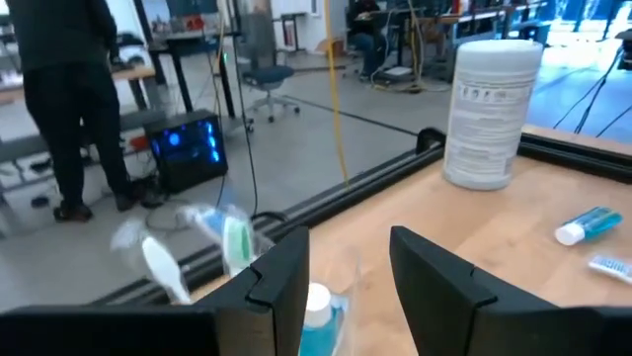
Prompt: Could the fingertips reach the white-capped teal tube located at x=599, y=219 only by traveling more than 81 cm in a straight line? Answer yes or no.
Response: no

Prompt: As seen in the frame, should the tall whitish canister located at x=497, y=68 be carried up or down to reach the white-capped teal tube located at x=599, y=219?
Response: down

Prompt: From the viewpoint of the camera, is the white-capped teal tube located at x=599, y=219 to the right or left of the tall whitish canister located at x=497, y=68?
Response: right

